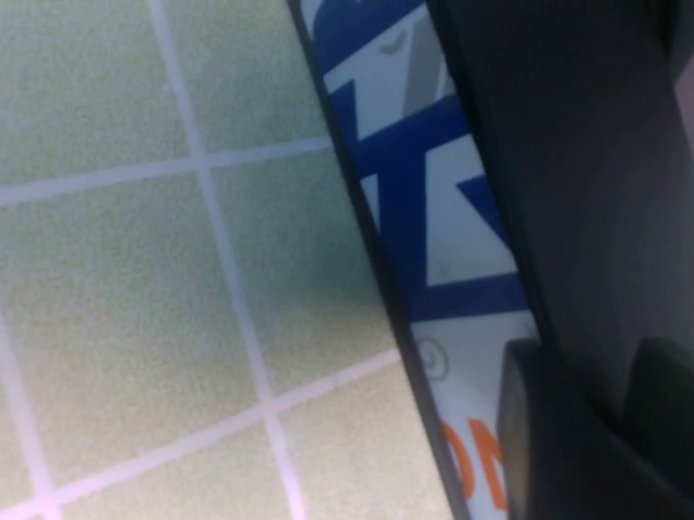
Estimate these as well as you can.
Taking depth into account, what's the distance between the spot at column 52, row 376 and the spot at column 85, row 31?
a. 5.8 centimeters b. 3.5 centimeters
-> a
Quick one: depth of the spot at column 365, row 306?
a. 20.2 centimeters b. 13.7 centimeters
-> b
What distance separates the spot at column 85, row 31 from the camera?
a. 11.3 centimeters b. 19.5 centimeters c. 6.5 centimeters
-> a
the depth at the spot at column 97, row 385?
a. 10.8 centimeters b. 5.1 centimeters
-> a
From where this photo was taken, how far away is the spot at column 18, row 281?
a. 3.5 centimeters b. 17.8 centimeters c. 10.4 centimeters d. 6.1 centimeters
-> c
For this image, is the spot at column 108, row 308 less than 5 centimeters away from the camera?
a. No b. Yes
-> a
